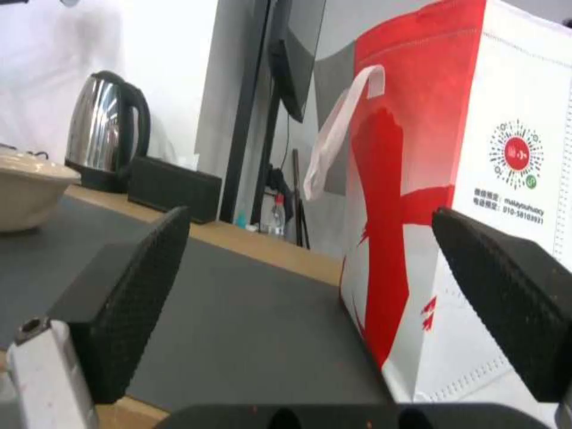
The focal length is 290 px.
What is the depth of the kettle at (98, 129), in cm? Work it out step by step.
Actual size ~ 20.2 cm
Endpoints: (71, 124), (148, 139)
Size in the image = sqrt((148 - 71)**2 + (139 - 124)**2) = 78 px
Depth = focal length * actual size / size in the image = 290 * 20.2 / 78 = 75.1 cm
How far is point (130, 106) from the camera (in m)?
0.800
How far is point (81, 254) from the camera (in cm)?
39.9
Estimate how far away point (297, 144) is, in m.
2.682
